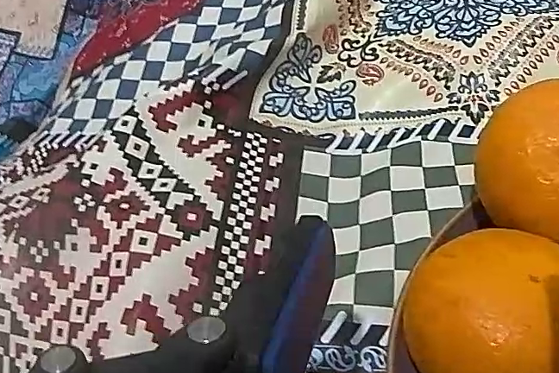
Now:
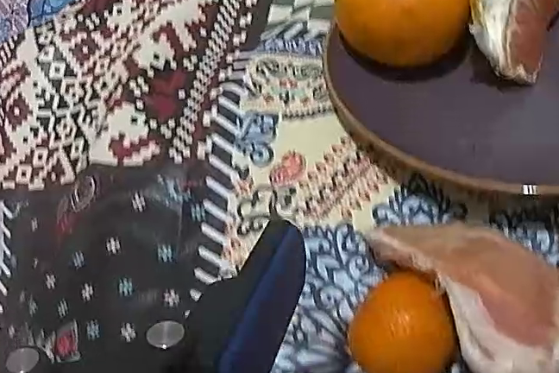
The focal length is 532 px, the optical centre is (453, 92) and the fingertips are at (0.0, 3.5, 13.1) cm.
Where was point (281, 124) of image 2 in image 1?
out of view
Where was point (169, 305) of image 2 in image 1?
out of view
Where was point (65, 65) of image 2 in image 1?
[11, 315]
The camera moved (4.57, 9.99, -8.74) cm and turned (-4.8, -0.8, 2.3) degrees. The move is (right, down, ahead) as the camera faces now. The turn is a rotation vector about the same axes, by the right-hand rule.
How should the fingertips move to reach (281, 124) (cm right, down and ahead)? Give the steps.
Match in image 1: out of view, so can't triangulate
Estimated depth ~ 22.8 cm
Right of the camera ~ -7.6 cm
Down from the camera ~ 1.4 cm
From the fingertips = (right, down, depth) - fingertips = (-7.6, 1.4, 22.8) - (0.0, 3.5, 13.1) = (-7.6, -2.1, 9.7) cm
Is that point where the fingertips would close? no
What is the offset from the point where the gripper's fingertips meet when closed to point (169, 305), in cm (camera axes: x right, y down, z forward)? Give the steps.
Match in image 1: out of view, so can't triangulate
Estimated depth ~ 16.0 cm
Right of the camera ~ -10.2 cm
Down from the camera ~ 7.6 cm
From the fingertips = (right, down, depth) - fingertips = (-10.2, 7.6, 16.0) - (0.0, 3.5, 13.1) = (-10.2, 4.1, 2.9) cm
Is that point where the fingertips would close? no
